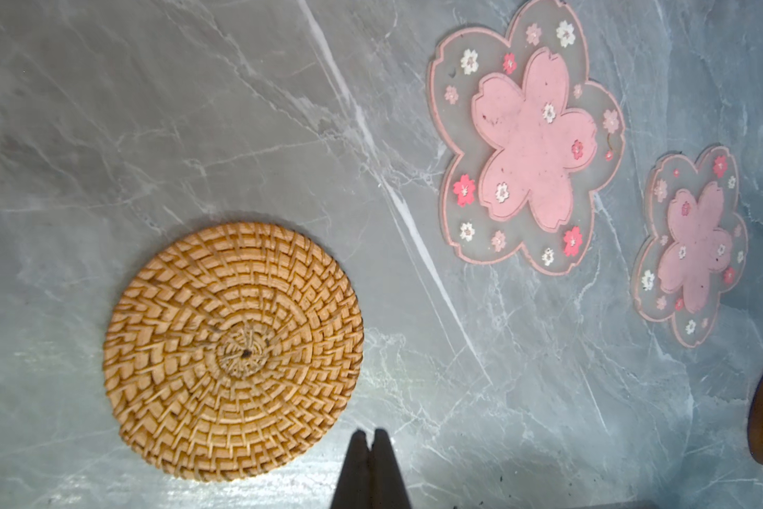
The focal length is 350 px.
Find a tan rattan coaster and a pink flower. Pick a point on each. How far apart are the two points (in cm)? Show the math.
Tan rattan coaster: at (234, 339), depth ≈ 15.2 cm
Pink flower: at (697, 234), depth ≈ 28.6 cm
Difference in the image plane ≈ 33.0 cm
Depth difference = 28.6 - 15.2 = 13.4 cm
Total distance = sqrt(difference in the image plane^2 + depth difference^2) = sqrt(33.0^2 + 13.4^2) = 35.6 cm
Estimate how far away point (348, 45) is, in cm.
16.5
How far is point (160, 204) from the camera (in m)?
0.14
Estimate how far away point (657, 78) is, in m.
0.25
